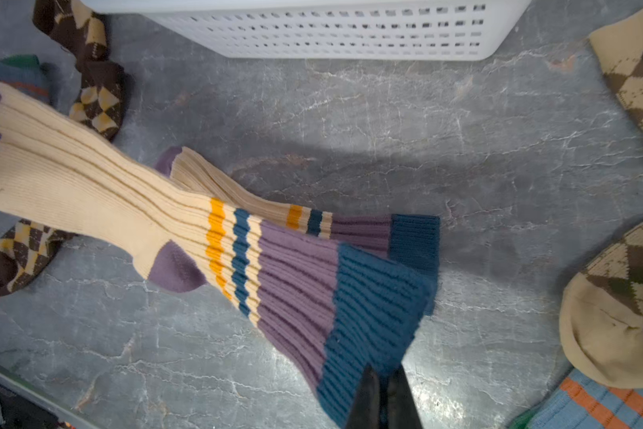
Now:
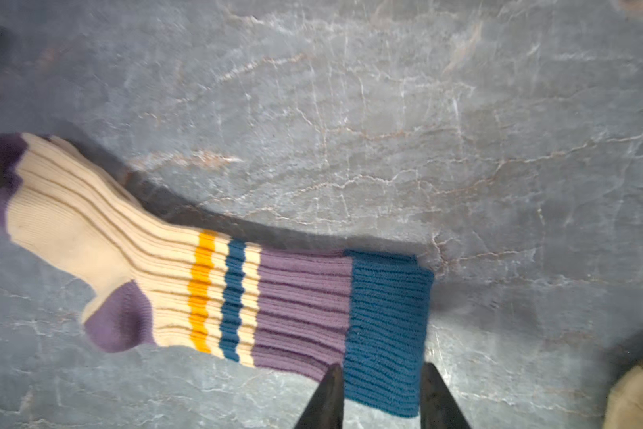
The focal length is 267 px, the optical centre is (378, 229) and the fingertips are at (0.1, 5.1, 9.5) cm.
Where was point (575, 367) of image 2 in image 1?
[543, 282]
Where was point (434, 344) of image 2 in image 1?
[448, 274]
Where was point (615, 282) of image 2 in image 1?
[563, 224]
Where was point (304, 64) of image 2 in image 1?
[362, 100]
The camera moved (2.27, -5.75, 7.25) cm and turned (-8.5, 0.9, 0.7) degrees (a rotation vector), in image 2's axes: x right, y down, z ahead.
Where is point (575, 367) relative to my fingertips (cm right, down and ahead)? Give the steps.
Match in image 1: (543, 282)
Lens distortion: small
Corrected for the turn = (543, 282) rotated by (8.5, -0.9, -0.7) degrees = (535, 239)
Shift in y = 239 - 367 = -128 px
Pixels from centre = 239 - 229 = 10 px
Depth = (focal length · move down - pixels from centre · move ahead) / shift = (267 · (-5.75) - 10 · 7.25) / (-128) = (-1535.25 - 72.5) / (-128) = -1607.75 / (-128) = 12.6 cm
Right of the camera ≈ 9.3 cm
Down from the camera ≈ 6.1 cm
Offset = (right, down, depth) - fingertips = (9.3, 6.1, 12.6) - (0.1, 5.1, 9.5) = (9.2, 1.0, 3.1) cm
Between the fingers? no
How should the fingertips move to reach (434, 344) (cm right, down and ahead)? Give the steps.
Match in image 1: (448, 274)
Lens distortion: small
Corrected for the turn = (448, 274) rotated by (8.5, -0.9, -0.7) degrees = (443, 233)
Shift in y = 233 - 344 = -111 px
Pixels from centre = 233 - 229 = 4 px
Depth = (focal length · move down - pixels from centre · move ahead) / shift = (267 · (-5.75) - 4 · 7.25) / (-111) = (-1535.25 - 29) / (-111) = -1564.25 / (-111) = 14.1 cm
Right of the camera ≈ 2.9 cm
Down from the camera ≈ 5.7 cm
Offset = (right, down, depth) - fingertips = (2.9, 5.7, 14.1) - (0.1, 5.1, 9.5) = (2.8, 0.6, 4.6) cm
Between the fingers? no
